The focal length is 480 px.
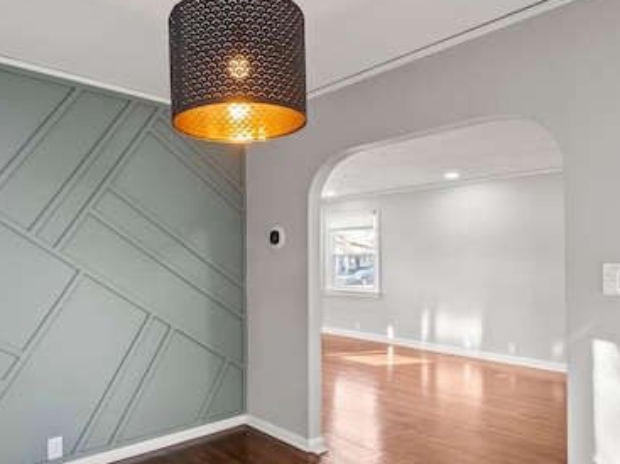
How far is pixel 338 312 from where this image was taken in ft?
28.9

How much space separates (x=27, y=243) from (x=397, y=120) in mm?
2337

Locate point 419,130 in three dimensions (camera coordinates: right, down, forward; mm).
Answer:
(620, -578, 2911)

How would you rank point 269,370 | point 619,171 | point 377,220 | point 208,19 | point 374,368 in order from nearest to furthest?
1. point 208,19
2. point 619,171
3. point 269,370
4. point 374,368
5. point 377,220

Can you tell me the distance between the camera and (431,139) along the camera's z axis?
4.70 meters

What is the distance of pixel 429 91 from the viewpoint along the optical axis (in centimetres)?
285

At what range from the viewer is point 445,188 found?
24.0 feet

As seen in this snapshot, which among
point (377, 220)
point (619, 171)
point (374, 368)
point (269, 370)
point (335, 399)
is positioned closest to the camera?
point (619, 171)

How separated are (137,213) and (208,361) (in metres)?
1.26

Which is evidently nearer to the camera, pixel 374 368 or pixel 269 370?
pixel 269 370

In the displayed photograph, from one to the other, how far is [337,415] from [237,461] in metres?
1.27

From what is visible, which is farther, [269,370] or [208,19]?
[269,370]

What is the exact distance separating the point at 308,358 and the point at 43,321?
1764mm

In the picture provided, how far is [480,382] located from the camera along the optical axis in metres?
5.48

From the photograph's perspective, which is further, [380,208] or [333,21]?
[380,208]

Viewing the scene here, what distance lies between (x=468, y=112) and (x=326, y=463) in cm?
234

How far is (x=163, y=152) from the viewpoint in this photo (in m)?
3.45

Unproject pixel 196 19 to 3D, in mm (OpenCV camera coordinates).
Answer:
(-352, -648, 1491)

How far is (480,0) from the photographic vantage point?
237cm

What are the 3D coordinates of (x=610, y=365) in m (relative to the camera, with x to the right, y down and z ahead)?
(1.26, 0.57, 2.16)

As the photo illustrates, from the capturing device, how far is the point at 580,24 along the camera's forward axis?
2.32 m

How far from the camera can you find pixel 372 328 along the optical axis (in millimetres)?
8199

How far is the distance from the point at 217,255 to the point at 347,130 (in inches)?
54.4
